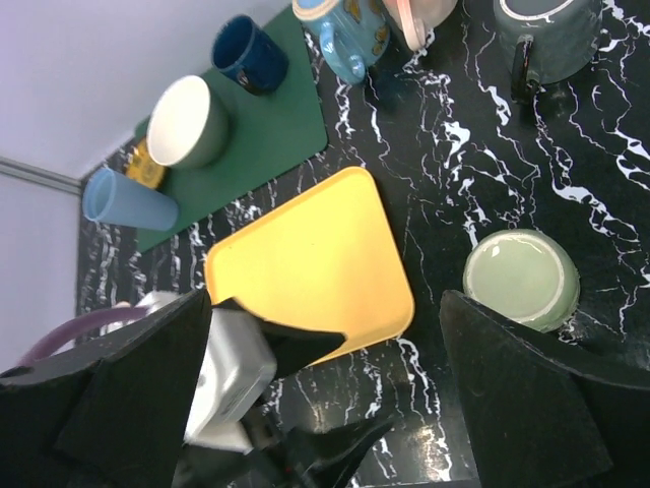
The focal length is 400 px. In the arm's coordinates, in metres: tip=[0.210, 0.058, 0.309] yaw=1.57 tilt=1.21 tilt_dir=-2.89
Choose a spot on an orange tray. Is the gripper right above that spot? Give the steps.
Orange tray: at (317, 264)
Where the gripper would land: (496, 333)
Offset right in the picture ~ -0.210 m
Offset up in the picture ~ 0.096 m
Picture right, in the arm's axes = (cos(yaw), sin(yaw)) = (cos(1.57), sin(1.57)) = (0.001, 1.000)
Picture up, in the arm's axes = (-sin(yaw), cos(yaw)) = (-1.000, 0.001)
Move = offset right * picture right + offset up * picture up = -0.210 * (0.001, 1.000) + 0.096 * (-1.000, 0.001) = (-0.096, -0.210) m
Goal = tip + move = (0.210, 0.058) + (-0.096, -0.210) = (0.114, -0.152) m
Distance to move = sqrt((-0.096)**2 + (-0.210)**2) = 0.231 m
Lined up (within 0.02 m)? 0.231 >= 0.02, so no
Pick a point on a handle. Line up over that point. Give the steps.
Handle: at (348, 66)
Where the gripper would land: (496, 333)
Offset right in the picture ~ -0.125 m
Offset up in the picture ~ 0.330 m
Picture right, in the arm's axes = (cos(yaw), sin(yaw)) = (cos(1.57), sin(1.57)) = (0.001, 1.000)
Picture up, in the arm's axes = (-sin(yaw), cos(yaw)) = (-1.000, 0.001)
Move = offset right * picture right + offset up * picture up = -0.125 * (0.001, 1.000) + 0.330 * (-1.000, 0.001) = (-0.330, -0.125) m
Goal = tip + move = (0.210, 0.058) + (-0.330, -0.125) = (-0.120, -0.067) m
Distance to move = sqrt((-0.330)**2 + (-0.125)**2) = 0.353 m
Lined up to begin with (within 0.02 m)? 0.353 >= 0.02, so no
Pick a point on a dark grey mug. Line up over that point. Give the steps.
Dark grey mug: at (549, 38)
Where the gripper would land: (496, 333)
Offset right in the picture ~ 0.090 m
Offset up in the picture ~ 0.249 m
Picture right, in the arm's axes = (cos(yaw), sin(yaw)) = (cos(1.57), sin(1.57)) = (0.001, 1.000)
Picture up, in the arm's axes = (-sin(yaw), cos(yaw)) = (-1.000, 0.001)
Move = offset right * picture right + offset up * picture up = 0.090 * (0.001, 1.000) + 0.249 * (-1.000, 0.001) = (-0.249, 0.090) m
Goal = tip + move = (0.210, 0.058) + (-0.249, 0.090) = (-0.039, 0.148) m
Distance to move = sqrt((-0.249)**2 + 0.090**2) = 0.265 m
Lined up to begin with (within 0.02 m)? 0.265 >= 0.02, so no
